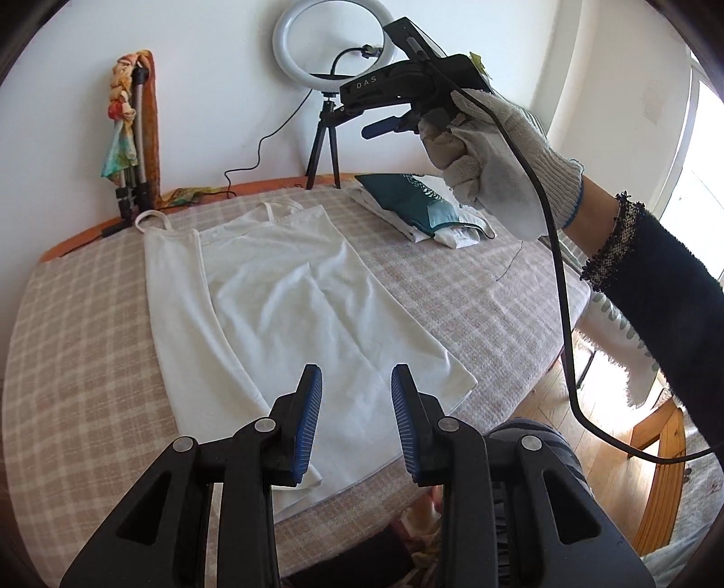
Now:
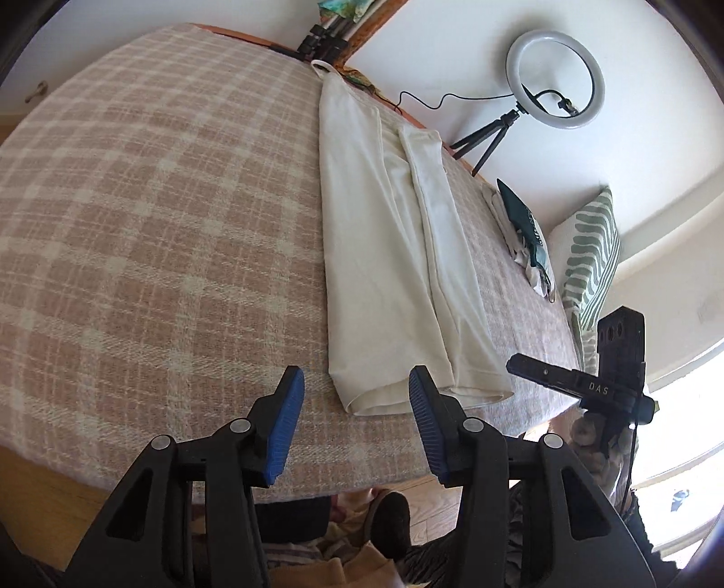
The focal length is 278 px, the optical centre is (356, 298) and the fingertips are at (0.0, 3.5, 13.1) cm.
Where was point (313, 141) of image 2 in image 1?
[149, 327]
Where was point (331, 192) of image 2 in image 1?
[165, 376]
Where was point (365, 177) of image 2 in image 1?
[189, 333]
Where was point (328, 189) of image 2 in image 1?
[164, 375]
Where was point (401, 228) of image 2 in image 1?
[233, 357]
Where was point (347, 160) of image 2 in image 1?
[171, 329]
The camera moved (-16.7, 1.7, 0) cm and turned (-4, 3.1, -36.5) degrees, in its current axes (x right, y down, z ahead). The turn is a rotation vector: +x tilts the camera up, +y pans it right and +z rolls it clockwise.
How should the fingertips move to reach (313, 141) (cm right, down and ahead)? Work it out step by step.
Match in image 1: (149, 327)
Lens distortion: too large to triangulate
Depth ≈ 22.5 cm
Right of the camera ≈ -4.0 cm
Down from the camera ≈ -14.4 cm
Offset = (right, down, depth) - fingertips = (-4.0, -14.4, 22.5) - (0.0, 3.5, 13.1) = (-4.0, -17.9, 9.4) cm
Between the fingers? no
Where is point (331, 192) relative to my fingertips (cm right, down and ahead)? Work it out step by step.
Match in image 1: (165, 376)
Lens distortion: too large to triangulate
Depth ≈ 19.6 cm
Right of the camera ≈ -1.9 cm
Down from the camera ≈ -7.9 cm
Offset = (right, down, depth) - fingertips = (-1.9, -7.9, 19.6) - (0.0, 3.5, 13.1) = (-1.9, -11.4, 6.5) cm
Between the fingers? no
